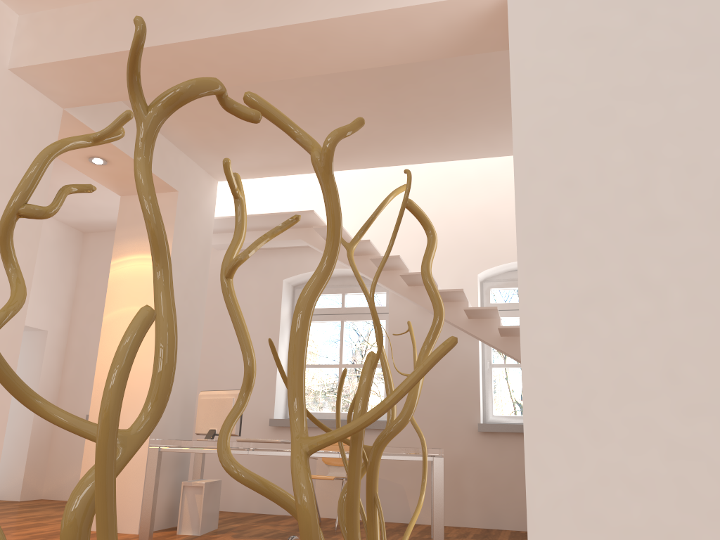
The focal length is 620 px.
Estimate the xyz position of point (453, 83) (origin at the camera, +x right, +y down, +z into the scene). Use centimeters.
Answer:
(70, -140, 468)

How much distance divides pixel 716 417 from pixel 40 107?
474 cm

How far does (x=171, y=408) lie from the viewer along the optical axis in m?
5.59

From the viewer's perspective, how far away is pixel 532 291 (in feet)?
0.94

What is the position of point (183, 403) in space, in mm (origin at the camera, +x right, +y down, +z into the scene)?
(-1634, 1242, 5784)

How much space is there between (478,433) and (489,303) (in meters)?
1.48

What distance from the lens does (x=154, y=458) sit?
4.75m

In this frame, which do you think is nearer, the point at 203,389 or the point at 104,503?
the point at 104,503

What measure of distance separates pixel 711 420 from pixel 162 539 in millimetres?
5286

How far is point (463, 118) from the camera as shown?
518 cm

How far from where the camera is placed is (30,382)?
760cm

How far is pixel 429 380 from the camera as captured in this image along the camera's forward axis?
6.66 m

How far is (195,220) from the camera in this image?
6119 mm

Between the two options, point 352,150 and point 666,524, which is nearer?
point 666,524

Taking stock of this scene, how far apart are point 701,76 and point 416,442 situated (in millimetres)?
6535

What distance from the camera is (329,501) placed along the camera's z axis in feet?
21.7

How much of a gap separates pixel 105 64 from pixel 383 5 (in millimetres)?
1803

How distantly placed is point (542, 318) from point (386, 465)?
21.6ft

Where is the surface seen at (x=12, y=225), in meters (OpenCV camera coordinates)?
(-0.28, -0.04, 0.50)

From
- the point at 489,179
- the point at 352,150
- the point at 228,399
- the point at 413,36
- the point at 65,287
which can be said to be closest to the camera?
the point at 413,36

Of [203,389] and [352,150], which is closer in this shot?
[352,150]

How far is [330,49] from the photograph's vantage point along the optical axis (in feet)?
12.0

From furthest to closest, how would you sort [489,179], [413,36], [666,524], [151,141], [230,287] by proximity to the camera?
[489,179] > [413,36] > [230,287] > [151,141] > [666,524]
